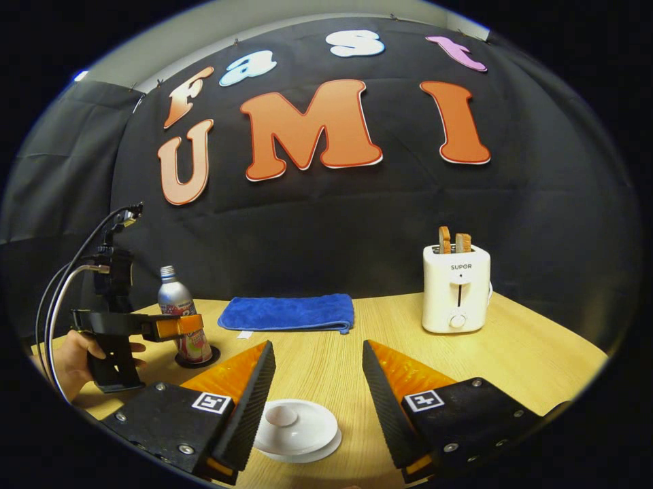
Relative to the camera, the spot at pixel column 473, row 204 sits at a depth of 47.7 cm.
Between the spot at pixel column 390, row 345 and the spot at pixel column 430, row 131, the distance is 58.0 cm.
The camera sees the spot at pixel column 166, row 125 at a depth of 58.0 cm.
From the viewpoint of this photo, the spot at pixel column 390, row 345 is 35.1 cm away.
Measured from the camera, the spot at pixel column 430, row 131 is 45.2 cm away.
